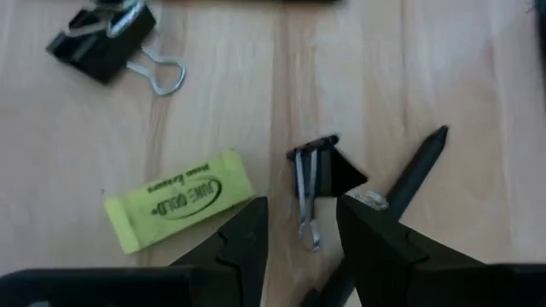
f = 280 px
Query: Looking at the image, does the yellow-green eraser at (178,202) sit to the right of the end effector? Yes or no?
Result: no
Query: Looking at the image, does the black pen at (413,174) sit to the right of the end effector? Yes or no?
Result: yes
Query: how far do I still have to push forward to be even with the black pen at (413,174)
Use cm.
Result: 1.9
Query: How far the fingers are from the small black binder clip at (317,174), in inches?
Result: 0.7
